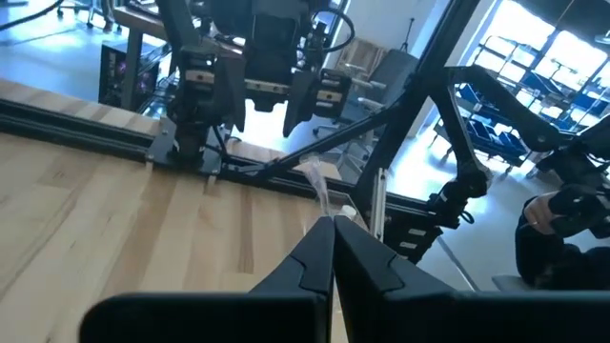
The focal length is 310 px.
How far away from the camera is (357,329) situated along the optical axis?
0.075 meters

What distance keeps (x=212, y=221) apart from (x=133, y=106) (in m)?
1.715

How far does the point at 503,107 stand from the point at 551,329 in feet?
2.147

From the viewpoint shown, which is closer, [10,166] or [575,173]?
[10,166]

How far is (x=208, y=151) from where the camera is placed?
0.589 m

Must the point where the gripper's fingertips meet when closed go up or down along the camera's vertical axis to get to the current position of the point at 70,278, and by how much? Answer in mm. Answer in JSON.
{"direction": "down", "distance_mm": 93}

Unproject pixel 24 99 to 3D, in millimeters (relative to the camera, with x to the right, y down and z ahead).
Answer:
(-527, -139, 569)

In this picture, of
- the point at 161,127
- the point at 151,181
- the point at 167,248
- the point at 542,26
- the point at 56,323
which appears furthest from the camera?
the point at 542,26

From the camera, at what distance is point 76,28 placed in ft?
11.844

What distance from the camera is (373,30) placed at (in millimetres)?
3866

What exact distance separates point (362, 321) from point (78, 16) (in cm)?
509.8

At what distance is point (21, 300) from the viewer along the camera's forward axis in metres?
0.293

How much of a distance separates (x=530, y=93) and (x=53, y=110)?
517.7 cm

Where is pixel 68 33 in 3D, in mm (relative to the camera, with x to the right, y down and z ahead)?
(-2635, -1551, 3365)

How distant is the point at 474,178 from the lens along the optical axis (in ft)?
2.210

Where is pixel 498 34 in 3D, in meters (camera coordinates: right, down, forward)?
(2.542, -1.858, 4.062)

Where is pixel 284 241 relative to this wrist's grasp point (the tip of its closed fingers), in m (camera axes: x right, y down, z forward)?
(-0.047, 0.090, 0.392)

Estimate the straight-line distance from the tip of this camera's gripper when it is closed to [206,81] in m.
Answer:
0.277

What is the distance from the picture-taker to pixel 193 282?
14.82 inches

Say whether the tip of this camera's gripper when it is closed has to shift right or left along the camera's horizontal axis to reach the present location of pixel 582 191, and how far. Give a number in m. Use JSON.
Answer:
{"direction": "right", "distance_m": 0.435}

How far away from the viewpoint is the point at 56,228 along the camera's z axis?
372mm

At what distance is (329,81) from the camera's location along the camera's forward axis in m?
0.345

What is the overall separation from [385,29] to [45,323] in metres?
4.261

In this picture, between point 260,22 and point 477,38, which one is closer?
point 260,22

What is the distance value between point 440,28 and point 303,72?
31.7 centimetres

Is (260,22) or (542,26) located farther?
(542,26)

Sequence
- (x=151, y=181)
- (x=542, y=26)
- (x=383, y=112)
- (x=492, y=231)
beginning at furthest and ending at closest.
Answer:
1. (x=542, y=26)
2. (x=492, y=231)
3. (x=383, y=112)
4. (x=151, y=181)
